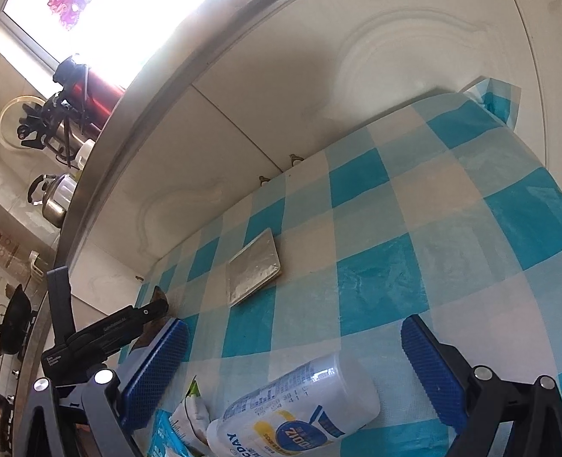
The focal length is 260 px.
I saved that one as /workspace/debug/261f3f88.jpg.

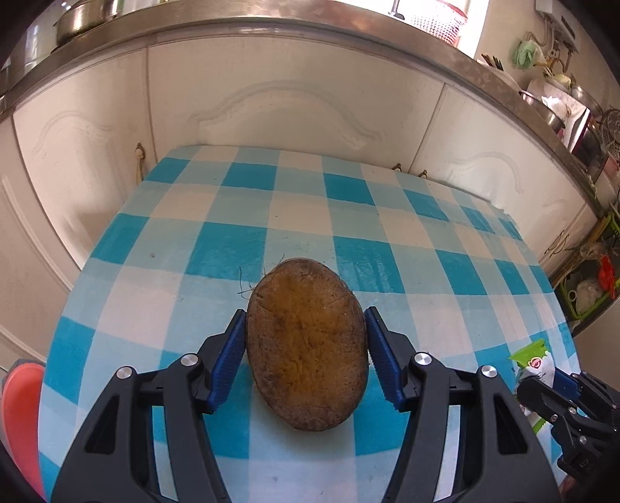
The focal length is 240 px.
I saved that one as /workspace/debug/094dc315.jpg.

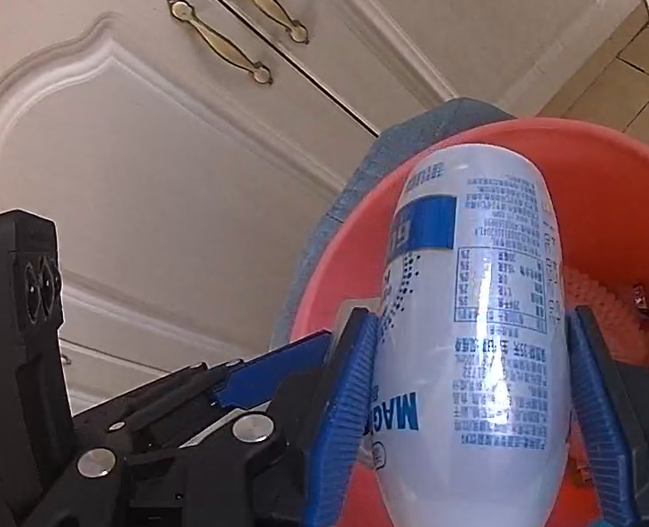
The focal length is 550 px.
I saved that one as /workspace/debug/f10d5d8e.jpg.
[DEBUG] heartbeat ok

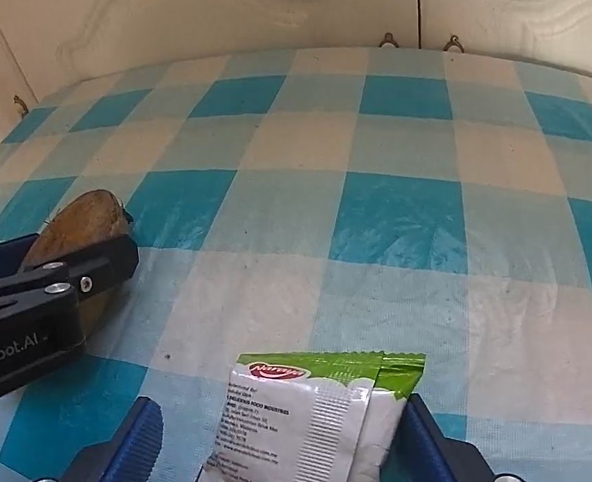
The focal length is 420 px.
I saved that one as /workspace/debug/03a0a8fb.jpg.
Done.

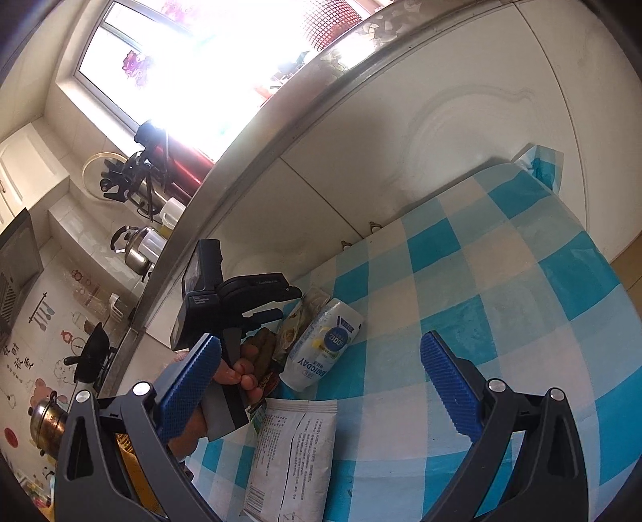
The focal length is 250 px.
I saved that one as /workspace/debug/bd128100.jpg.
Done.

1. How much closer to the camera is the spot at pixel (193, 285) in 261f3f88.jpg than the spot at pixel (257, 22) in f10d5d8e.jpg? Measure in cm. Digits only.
13.8
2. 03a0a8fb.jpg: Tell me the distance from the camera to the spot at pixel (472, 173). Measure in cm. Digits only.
19.4
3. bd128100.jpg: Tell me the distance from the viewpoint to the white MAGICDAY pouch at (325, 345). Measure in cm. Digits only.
21.4
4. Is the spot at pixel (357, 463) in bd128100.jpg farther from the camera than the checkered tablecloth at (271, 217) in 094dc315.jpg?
no
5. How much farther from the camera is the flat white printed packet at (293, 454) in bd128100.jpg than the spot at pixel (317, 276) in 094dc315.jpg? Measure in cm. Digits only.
3.5
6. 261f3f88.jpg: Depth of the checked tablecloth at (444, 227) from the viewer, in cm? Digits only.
13.9
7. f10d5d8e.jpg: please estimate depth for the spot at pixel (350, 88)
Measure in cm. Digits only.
54.5
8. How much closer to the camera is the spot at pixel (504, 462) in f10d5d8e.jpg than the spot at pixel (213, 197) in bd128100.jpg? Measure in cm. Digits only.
22.2
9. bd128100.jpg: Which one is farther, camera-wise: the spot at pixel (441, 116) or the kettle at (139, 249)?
kettle at (139, 249)
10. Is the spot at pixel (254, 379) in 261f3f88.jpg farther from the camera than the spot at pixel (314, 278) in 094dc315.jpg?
yes
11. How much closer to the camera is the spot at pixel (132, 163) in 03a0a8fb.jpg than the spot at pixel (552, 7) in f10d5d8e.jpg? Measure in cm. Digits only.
33.4
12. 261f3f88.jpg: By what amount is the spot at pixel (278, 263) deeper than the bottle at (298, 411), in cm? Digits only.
12.8
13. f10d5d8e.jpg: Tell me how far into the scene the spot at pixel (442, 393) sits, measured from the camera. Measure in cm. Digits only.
9.9
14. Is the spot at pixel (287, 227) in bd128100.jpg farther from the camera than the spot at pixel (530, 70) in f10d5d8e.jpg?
no
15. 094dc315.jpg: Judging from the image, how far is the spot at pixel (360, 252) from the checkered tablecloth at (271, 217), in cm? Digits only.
8.3
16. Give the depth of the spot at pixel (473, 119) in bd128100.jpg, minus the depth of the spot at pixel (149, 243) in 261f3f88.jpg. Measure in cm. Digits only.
-23.7
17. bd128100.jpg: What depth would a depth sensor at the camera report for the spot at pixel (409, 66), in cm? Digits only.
19.4
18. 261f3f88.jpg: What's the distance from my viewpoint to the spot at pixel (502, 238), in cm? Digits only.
10.7
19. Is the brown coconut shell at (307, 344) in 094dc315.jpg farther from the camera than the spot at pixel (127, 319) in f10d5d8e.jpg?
no
